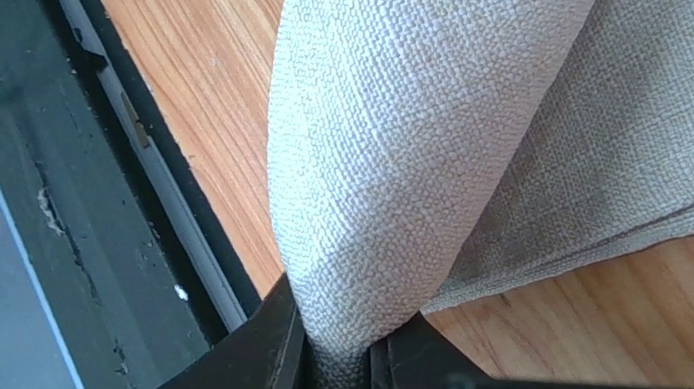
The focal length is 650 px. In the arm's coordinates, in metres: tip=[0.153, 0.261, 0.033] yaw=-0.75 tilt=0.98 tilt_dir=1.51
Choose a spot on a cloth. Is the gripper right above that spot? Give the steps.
Cloth: at (450, 58)
Going straight down, the gripper lands at: (397, 260)
Offset right in the picture ≈ 0.044 m
Offset up in the picture ≈ 0.048 m
Picture right, in the arm's axes = (cos(yaw), sin(yaw)) = (cos(-0.75), sin(-0.75)) = (0.732, -0.682)
Picture up, in the arm's axes = (-sin(yaw), cos(yaw)) = (0.682, 0.732)
Move = offset right · picture right + offset up · picture up = 0.044 · (0.732, -0.682) + 0.048 · (0.682, 0.732) = (0.065, 0.005) m
Goal = tip + move = (0.153, 0.261) + (0.065, 0.005) = (0.218, 0.266) m
Distance to move = √(0.065² + 0.005²) = 0.065 m
Lined up (within 0.02 m)? 0.065 ≥ 0.02, so no
